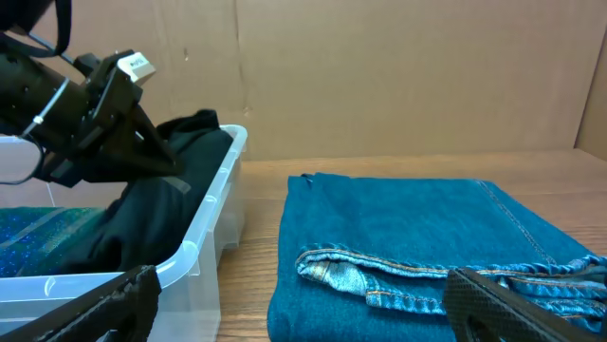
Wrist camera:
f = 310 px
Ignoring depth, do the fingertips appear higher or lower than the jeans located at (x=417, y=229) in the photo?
lower
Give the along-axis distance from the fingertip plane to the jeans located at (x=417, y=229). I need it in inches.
8.2 in
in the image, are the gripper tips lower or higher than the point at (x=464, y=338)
higher
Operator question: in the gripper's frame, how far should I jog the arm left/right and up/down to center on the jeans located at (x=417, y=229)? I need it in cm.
right 12.7 cm, then down 12.8 cm
